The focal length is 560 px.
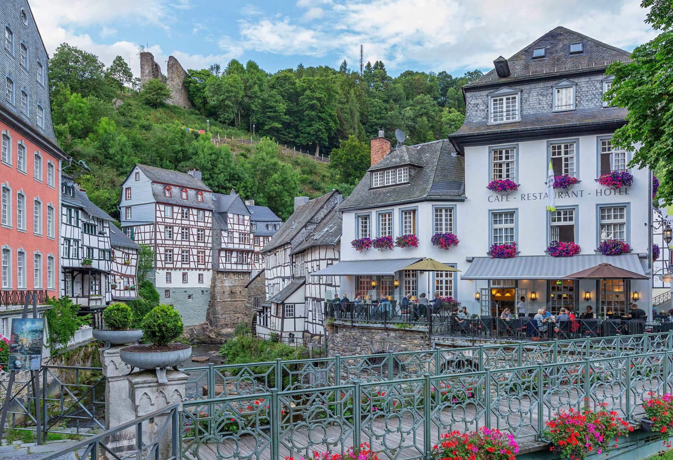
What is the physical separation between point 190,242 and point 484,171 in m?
36.4

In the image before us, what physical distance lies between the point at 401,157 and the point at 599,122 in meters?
9.44

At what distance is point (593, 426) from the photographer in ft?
27.3

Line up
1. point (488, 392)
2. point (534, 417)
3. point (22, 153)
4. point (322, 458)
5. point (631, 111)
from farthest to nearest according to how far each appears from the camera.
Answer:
1. point (22, 153)
2. point (631, 111)
3. point (534, 417)
4. point (488, 392)
5. point (322, 458)

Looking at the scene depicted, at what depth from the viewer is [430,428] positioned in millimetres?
7345

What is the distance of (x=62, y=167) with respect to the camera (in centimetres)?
5585

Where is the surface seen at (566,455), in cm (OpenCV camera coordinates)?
(340, 332, 813)

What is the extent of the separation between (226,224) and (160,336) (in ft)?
171

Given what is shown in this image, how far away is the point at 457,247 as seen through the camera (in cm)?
2507

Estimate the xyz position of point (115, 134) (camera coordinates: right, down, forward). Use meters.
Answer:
(-25.82, -11.20, 66.38)

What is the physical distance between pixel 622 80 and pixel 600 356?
8.98 metres

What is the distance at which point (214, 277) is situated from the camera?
55981mm

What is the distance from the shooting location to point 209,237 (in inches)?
2216

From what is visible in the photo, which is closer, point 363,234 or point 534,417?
point 534,417

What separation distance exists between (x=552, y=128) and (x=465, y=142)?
147 inches

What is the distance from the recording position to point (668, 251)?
33512 mm

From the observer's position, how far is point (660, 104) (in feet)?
50.8

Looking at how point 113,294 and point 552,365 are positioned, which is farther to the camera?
point 113,294

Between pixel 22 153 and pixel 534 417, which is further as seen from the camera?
pixel 22 153

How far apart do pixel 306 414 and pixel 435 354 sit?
3.84 m

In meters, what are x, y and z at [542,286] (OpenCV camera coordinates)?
(8.86, 2.44, 23.74)

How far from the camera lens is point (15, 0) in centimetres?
2855

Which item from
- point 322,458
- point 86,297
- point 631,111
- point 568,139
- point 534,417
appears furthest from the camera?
point 86,297
